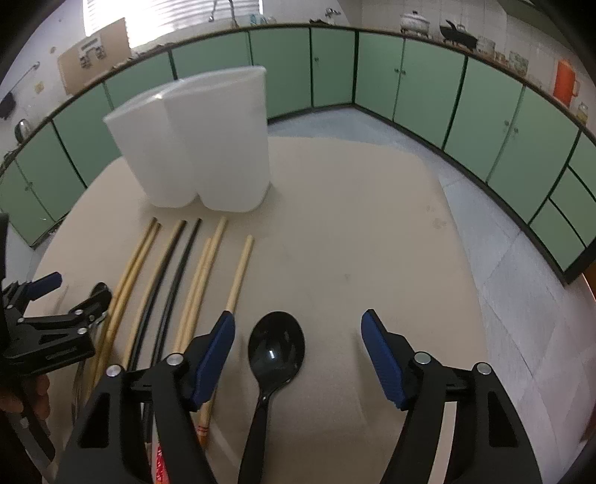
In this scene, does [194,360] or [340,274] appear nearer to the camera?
[194,360]

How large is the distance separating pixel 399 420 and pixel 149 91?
0.356m

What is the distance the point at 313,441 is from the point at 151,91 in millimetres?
330

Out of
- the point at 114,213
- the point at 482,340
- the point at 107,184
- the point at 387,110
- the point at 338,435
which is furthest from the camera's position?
the point at 387,110

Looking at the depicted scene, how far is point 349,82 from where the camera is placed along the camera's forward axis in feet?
4.901

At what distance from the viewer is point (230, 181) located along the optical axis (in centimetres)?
17.8

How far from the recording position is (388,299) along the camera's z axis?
0.509ft

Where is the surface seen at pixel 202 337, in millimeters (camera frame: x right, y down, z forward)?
(-41, 37, 89)

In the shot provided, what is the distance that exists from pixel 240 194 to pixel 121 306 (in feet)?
0.481

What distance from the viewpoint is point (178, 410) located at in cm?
4.8

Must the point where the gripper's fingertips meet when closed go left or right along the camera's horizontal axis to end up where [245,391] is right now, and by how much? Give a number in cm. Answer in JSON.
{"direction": "left", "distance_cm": 3.4}

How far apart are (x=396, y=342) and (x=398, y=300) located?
0.250 ft

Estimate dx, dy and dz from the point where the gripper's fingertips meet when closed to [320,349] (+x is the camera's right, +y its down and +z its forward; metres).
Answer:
(0.014, 0.025, 0.008)

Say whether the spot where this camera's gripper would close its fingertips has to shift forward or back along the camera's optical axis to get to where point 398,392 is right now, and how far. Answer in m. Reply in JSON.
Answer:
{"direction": "back", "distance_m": 0.066}

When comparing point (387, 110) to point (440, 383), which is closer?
point (440, 383)

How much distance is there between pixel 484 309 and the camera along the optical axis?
0.627m

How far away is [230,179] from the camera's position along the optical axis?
0.575 feet

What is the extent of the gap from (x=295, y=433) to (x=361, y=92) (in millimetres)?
2101

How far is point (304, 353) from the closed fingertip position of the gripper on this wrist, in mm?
25

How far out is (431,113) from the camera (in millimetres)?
1083

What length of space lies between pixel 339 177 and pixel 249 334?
0.604ft

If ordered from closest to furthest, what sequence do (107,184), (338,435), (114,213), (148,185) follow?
1. (338,435)
2. (148,185)
3. (114,213)
4. (107,184)

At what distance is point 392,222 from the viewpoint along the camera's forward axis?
0.199 m

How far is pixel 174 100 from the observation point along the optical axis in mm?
112

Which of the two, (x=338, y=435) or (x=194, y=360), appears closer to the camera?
(x=194, y=360)

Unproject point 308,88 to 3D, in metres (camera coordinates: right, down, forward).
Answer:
(0.079, -1.251, 1.402)

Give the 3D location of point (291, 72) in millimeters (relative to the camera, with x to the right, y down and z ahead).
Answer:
(-47, -1273, 1235)
